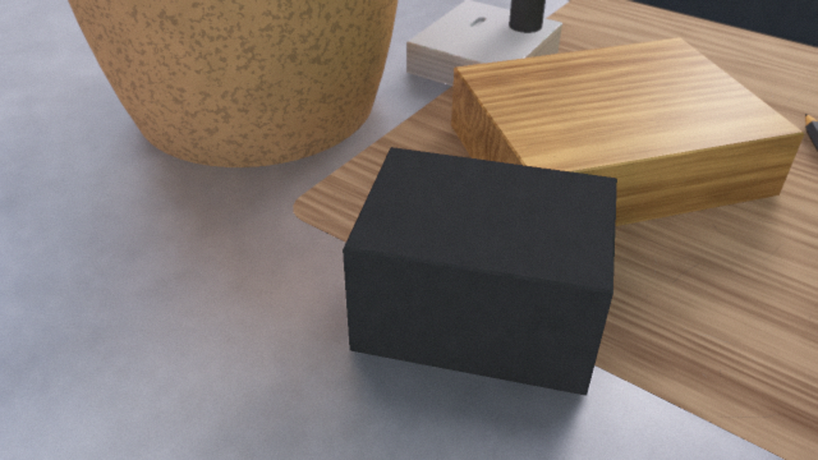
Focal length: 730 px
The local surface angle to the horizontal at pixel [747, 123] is 0°.
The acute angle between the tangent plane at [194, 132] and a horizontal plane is 77°.
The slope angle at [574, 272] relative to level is 0°.
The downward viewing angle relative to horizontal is 40°.
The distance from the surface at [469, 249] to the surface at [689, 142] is 0.138 m.
